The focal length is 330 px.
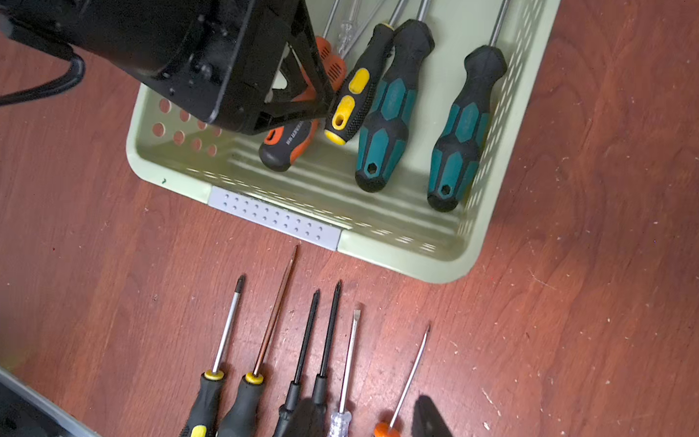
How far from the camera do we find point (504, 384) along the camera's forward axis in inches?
8.28

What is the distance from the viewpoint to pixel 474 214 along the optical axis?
160mm

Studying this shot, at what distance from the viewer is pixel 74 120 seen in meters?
0.337

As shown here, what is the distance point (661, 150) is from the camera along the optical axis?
0.638 feet

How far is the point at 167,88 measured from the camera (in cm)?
14.7

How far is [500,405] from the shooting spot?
0.690ft

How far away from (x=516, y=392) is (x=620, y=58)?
0.215m

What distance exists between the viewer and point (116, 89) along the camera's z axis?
1.068 feet

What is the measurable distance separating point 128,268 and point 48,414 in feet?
0.508

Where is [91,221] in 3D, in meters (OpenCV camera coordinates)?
(-0.237, 0.003, 0.323)

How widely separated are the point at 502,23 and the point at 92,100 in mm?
364

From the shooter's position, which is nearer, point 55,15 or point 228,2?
point 55,15

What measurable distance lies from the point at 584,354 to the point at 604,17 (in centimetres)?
20.6

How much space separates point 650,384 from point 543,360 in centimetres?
6.2

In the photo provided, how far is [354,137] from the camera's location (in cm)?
25.1

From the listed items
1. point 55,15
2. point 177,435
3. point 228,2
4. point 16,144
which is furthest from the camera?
point 16,144

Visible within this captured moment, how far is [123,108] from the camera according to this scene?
0.322m

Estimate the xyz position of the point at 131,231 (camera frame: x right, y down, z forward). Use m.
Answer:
(-0.193, 0.012, 0.309)

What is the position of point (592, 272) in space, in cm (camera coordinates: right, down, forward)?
(15.8, 3.2, 20.0)

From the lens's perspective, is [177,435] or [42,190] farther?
[42,190]

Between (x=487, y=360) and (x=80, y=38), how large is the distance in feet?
0.831

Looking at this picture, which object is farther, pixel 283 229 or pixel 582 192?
pixel 582 192

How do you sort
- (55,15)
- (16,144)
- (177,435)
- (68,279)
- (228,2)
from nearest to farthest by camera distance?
(55,15)
(228,2)
(177,435)
(68,279)
(16,144)
